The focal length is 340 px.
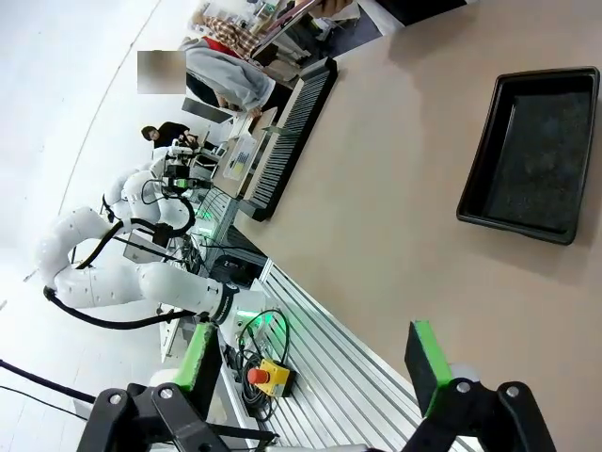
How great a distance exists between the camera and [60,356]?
282.9 cm

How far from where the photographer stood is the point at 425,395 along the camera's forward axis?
0.334 ft

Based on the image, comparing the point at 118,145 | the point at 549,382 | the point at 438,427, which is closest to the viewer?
the point at 438,427

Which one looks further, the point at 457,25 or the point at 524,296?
the point at 457,25

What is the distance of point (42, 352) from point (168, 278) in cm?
322.1

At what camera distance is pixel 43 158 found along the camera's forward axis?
3.913m

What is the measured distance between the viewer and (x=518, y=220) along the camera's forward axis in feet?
0.928

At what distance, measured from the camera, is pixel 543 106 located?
28.4 centimetres

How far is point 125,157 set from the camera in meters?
4.473

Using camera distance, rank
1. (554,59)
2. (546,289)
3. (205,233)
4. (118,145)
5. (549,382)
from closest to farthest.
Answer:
(549,382)
(546,289)
(554,59)
(205,233)
(118,145)

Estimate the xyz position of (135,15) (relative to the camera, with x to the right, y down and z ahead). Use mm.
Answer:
(-2412, -3153, 3772)

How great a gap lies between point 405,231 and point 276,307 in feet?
2.042

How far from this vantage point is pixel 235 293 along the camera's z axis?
1001mm

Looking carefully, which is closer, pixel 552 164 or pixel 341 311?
pixel 552 164

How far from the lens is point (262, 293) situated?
3.467 feet

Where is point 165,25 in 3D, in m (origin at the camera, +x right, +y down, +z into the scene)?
(-1.997, -3.014, 4.005)

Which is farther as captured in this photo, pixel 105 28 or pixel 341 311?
pixel 105 28

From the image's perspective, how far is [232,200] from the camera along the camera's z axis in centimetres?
202.2

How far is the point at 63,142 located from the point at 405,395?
17.471 feet

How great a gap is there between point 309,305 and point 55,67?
5.196m

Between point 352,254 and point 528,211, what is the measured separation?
28.6 cm

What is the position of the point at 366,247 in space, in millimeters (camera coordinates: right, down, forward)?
(95, 21, 497)

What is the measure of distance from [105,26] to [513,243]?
5.440 metres
